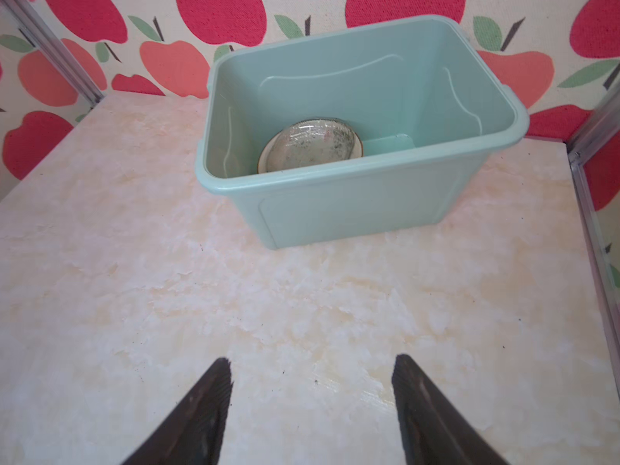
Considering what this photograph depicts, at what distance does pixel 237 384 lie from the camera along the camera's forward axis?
355mm

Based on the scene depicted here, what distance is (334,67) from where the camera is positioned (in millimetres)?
411

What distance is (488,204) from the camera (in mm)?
432

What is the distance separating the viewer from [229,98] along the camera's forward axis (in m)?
0.391

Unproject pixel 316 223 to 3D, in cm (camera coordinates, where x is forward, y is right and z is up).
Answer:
(37.4, 0.9, 1.3)

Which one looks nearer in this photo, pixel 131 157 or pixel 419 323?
pixel 419 323

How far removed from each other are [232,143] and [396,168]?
0.238m

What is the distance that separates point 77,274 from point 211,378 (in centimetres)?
54.1

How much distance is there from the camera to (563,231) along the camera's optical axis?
397mm

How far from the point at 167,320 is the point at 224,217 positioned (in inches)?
7.18

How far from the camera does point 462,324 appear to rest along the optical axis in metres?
0.356

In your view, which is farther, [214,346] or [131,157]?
[131,157]

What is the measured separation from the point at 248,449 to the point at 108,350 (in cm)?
25.1

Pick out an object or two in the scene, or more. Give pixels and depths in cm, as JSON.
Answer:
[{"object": "greyish speckled glassy plate", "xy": [310, 146], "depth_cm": 46.3}]

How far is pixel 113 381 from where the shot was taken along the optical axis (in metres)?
0.376

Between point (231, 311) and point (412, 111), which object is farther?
point (412, 111)

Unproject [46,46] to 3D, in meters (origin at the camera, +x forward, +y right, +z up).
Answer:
(0.638, -0.662, 0.437)

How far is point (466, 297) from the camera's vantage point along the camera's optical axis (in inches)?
14.57
